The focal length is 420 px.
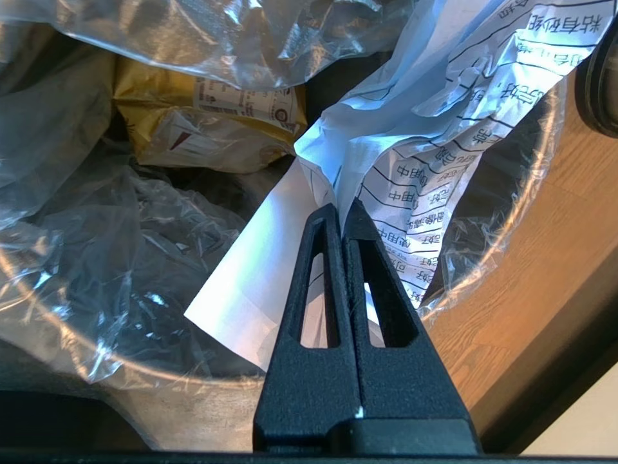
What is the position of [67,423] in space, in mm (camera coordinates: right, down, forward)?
(-300, 238, 498)

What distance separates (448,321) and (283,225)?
0.646 m

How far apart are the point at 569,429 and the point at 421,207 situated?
2.973 ft

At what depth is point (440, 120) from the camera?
5.08 inches

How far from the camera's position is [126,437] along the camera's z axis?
562mm

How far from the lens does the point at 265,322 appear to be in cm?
14.9

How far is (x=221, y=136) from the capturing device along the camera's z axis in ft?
0.861

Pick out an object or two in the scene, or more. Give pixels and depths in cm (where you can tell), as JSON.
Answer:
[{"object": "clear plastic bag", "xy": [85, 258]}, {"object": "crinkled gold-yellow wrapper", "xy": [201, 122], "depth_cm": 25.4}]

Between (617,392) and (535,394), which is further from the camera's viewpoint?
(535,394)

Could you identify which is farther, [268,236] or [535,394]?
[535,394]

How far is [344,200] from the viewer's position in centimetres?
12.7

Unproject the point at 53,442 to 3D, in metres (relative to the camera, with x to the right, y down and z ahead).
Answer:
(-0.295, 0.243, 0.461)

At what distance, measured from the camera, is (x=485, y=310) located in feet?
2.408

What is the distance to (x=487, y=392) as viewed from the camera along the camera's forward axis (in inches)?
35.13

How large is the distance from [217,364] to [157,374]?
0.093 ft

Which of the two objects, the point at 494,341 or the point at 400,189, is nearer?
the point at 400,189

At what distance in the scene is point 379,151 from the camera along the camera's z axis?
0.125m
